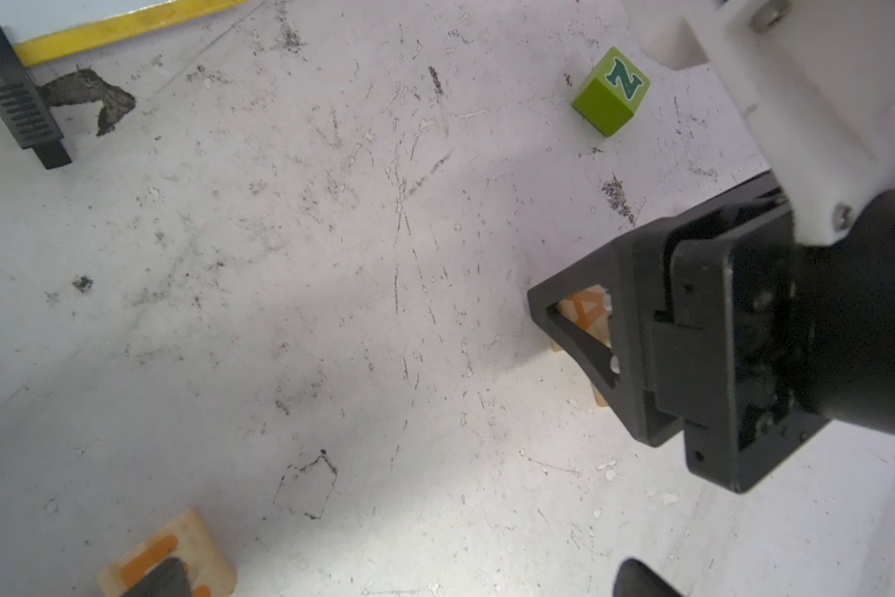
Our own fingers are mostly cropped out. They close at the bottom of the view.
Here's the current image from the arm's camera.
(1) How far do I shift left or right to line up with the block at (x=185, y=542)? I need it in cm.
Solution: Just about 7.3 centimeters to the left.
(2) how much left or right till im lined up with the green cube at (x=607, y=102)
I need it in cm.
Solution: I'd say 10.9 centimeters to the right.
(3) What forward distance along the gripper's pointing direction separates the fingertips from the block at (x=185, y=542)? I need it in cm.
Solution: Around 3.4 centimeters to go.
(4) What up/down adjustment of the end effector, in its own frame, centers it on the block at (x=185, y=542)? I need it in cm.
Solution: Move 2.8 centimeters down.
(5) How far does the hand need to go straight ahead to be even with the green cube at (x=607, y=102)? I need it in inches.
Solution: 7.9 inches forward.
